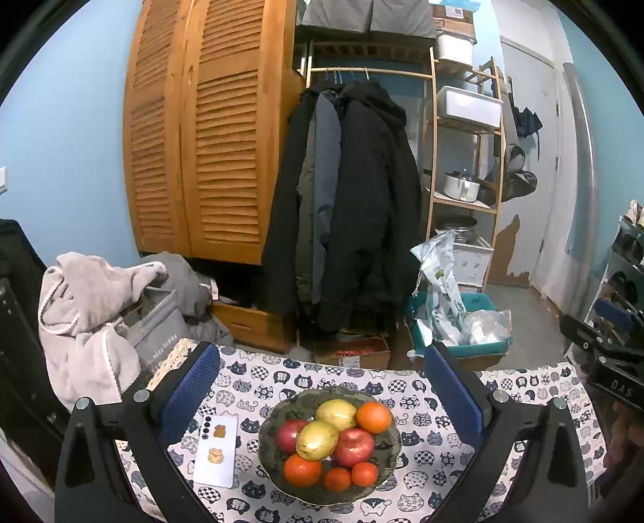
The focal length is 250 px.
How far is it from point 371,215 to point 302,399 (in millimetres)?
483

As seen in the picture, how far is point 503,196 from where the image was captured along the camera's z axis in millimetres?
786

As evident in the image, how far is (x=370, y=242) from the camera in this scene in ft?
2.130

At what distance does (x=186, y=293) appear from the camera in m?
0.774

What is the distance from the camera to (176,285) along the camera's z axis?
754 millimetres

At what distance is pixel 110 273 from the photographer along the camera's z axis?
20.34 inches

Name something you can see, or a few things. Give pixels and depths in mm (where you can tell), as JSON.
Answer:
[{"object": "dark patterned bowl", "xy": [386, 462], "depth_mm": 329}, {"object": "cat-print tablecloth", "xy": [434, 478]}, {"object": "white phone", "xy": [215, 451], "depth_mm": 336}, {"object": "cardboard box", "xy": [353, 354], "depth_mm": 886}]

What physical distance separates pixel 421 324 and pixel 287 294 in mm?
444

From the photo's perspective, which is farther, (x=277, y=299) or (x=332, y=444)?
(x=277, y=299)

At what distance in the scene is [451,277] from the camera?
2.504 feet

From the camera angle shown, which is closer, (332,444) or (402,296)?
(332,444)

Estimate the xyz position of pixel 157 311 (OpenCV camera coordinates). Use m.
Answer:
(-0.395, 0.097, 0.502)

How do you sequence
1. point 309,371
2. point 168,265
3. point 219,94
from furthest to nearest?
point 168,265 → point 219,94 → point 309,371

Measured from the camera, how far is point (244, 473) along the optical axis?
312 millimetres

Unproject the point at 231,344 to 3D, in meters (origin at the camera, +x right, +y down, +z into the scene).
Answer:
(-0.387, 0.318, 1.002)

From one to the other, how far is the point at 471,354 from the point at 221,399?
690 mm

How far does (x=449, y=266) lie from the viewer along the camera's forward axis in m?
0.744

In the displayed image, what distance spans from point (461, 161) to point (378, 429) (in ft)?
3.750
